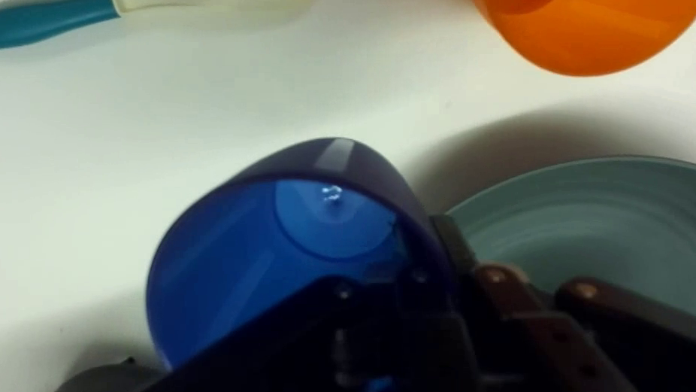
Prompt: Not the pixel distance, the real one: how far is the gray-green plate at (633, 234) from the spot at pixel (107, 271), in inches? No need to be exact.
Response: ~11 in

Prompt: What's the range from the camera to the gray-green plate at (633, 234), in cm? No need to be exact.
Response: ~30 cm

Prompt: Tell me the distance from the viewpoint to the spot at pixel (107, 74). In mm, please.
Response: ~256 mm

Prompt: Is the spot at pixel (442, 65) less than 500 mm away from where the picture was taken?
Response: yes

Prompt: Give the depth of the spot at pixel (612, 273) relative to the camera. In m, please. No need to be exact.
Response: ~0.31 m

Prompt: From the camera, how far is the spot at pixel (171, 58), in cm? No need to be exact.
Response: ~26 cm

